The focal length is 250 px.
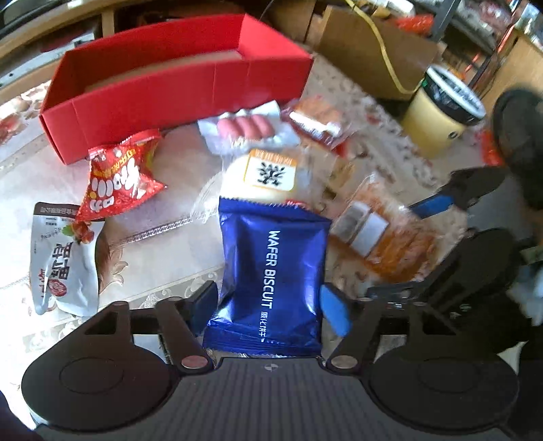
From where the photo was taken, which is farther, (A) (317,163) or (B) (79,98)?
(A) (317,163)

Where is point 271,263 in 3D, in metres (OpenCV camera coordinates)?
(0.000, 0.019, 0.137)

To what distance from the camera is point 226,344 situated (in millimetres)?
129

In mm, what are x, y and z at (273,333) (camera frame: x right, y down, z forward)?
(1, 56, 128)

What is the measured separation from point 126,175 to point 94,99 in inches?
3.07

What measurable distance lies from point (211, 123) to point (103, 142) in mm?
113

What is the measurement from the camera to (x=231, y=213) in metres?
0.143

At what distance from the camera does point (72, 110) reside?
0.147 metres

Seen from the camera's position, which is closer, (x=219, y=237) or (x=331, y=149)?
(x=219, y=237)

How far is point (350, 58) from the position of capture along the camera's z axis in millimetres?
467

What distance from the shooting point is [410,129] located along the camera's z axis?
29.12 inches

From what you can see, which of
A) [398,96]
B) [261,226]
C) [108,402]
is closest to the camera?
[108,402]

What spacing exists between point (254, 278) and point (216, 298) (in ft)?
0.078

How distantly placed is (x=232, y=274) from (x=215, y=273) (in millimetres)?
45

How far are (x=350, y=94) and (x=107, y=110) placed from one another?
0.327m

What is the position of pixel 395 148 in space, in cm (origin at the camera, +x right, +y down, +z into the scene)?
(16.6, -10.6, 29.7)

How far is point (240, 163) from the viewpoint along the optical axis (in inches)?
6.88

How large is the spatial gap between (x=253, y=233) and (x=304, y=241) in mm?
28

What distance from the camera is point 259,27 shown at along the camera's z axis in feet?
0.921

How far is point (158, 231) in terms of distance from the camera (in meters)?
0.182

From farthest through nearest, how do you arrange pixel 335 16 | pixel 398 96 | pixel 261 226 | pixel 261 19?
1. pixel 398 96
2. pixel 261 19
3. pixel 335 16
4. pixel 261 226

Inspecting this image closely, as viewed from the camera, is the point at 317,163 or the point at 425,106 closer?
the point at 317,163

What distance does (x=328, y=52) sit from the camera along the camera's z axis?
443 millimetres
